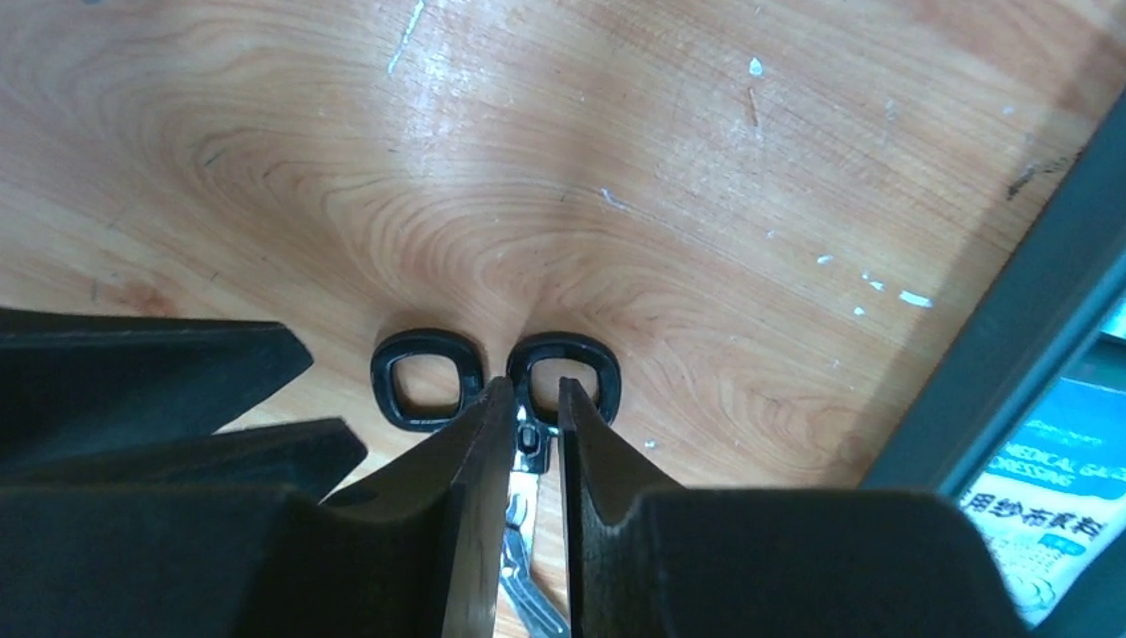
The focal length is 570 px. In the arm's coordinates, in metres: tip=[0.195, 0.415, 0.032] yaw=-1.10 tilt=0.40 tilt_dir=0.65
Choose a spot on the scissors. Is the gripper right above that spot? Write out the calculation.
Scissors: at (436, 342)
Going straight down, the gripper lands at: (538, 373)
Gap right in the picture ≈ -0.027 m
Gap up in the picture ≈ 0.010 m
Picture right, in the arm's axes = (cos(yaw), sin(yaw)) = (cos(-1.10), sin(-1.10)) = (0.454, -0.891)
Picture up, in the arm's axes = (-sin(yaw), cos(yaw)) = (0.891, 0.454)
Move = gap right × picture right + gap up × picture up = -0.027 × (0.454, -0.891) + 0.010 × (0.891, 0.454) = (-0.003, 0.029) m
Goal = tip + move = (0.195, 0.415) + (-0.003, 0.029) = (0.192, 0.444) m
Distance to move = √((-0.003)² + 0.029²) = 0.029 m
Lined up (within 0.02 m)? 0.029 ≥ 0.02, so no
